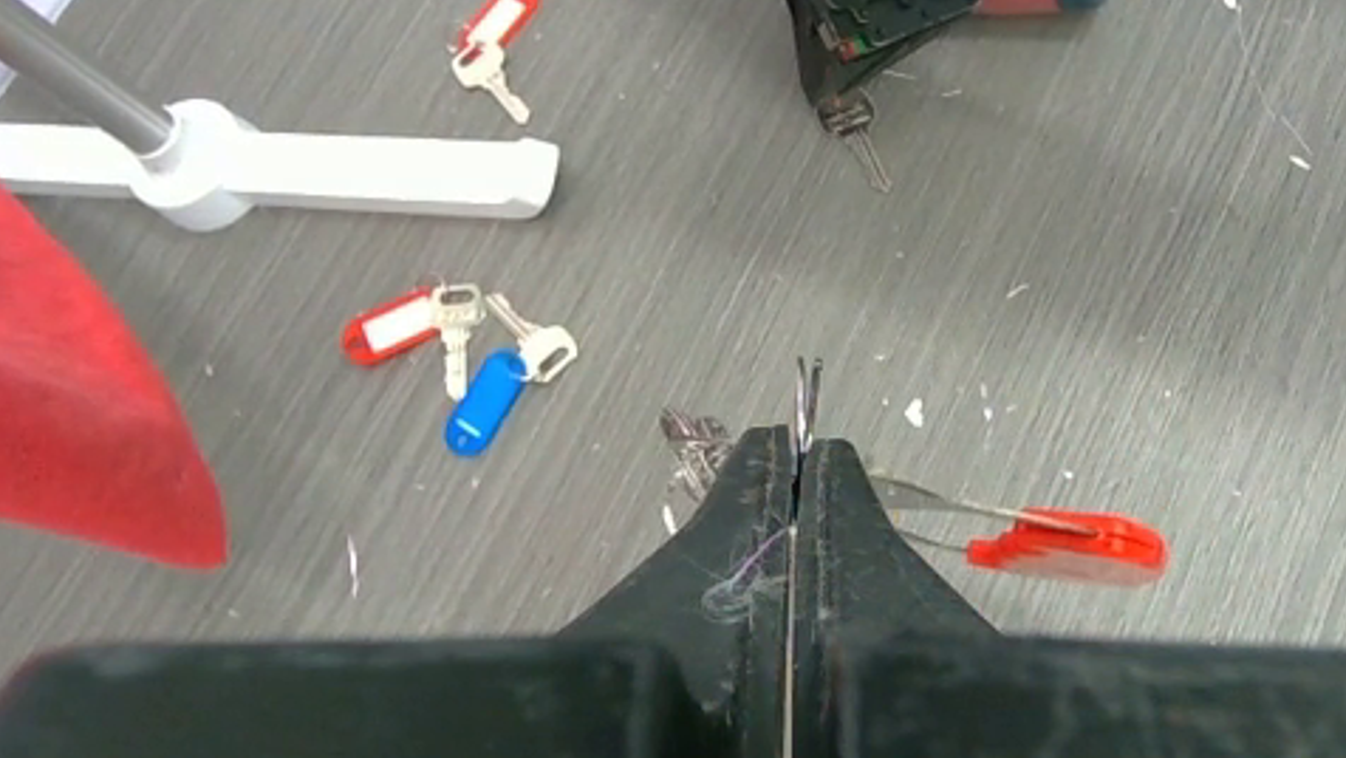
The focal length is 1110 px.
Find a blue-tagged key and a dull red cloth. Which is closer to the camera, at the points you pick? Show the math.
Blue-tagged key: at (499, 383), depth: about 46.6 cm
Dull red cloth: at (41, 417), depth: about 28.6 cm
Comparison: 28.6 < 46.6
Closer: dull red cloth
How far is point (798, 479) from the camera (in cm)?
12.5
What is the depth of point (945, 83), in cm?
48.1
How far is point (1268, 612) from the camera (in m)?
0.391
